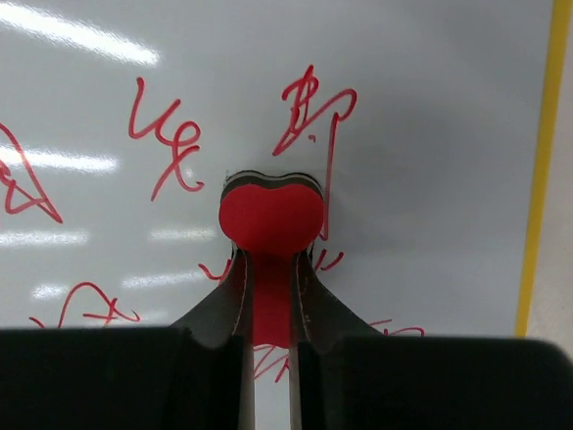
- the red eraser at column 268, row 221 to the spot at column 266, row 239 dist: 0.7 cm
- range to the spot at column 315, row 13: 12.6 cm
